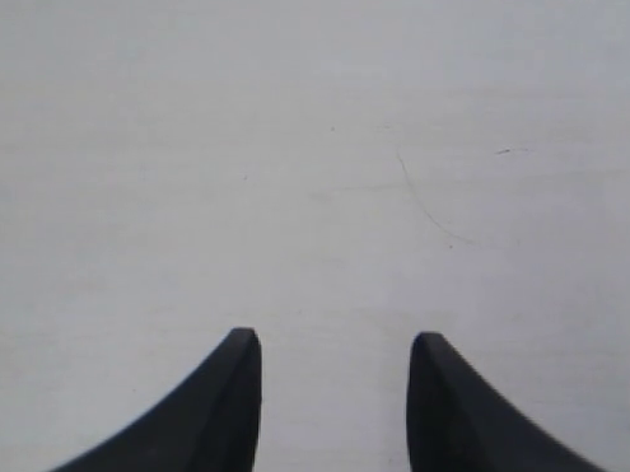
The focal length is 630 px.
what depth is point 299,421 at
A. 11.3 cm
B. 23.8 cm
B.
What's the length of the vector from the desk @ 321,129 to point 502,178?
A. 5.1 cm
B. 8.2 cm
B.
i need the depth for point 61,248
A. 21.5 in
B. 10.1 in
B.
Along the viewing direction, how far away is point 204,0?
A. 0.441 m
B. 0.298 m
B.
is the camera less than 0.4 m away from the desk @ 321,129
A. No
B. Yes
B.
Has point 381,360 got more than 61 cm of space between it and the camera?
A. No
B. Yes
A.
